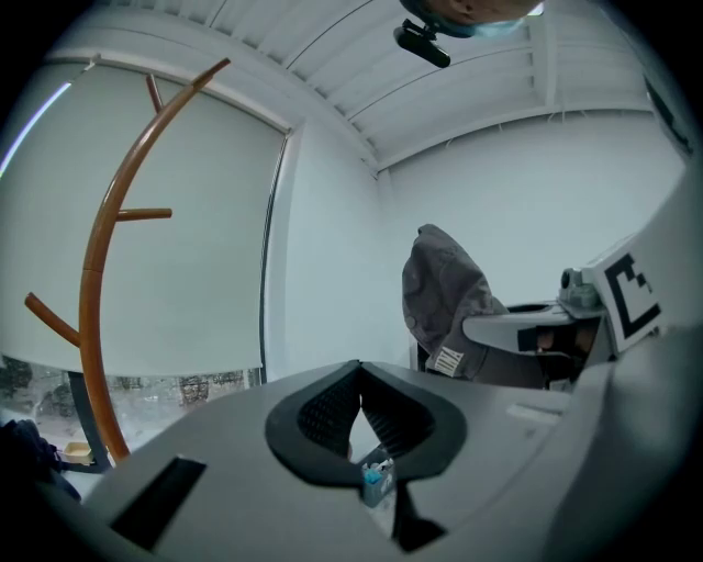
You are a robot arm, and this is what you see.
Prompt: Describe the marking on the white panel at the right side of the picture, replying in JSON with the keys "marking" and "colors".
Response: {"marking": "square fiducial-style marker", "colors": ["black", "white"]}

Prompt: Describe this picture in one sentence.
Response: A fisheye view past a grey and black gripper shows a brown wooden stand with pegs in front of a pale window blind, and a dark grey fabric item held by another grey device against a white wall.

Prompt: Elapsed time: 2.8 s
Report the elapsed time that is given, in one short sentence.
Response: The elapsed time is 2.8 s.

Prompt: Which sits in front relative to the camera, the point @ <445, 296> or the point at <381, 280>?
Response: The point @ <445, 296>

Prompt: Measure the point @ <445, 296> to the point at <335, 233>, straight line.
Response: 35.7 inches

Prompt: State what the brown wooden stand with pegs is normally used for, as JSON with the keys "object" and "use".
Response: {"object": "wooden coat stand", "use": "hanging coats, hats and other clothing"}

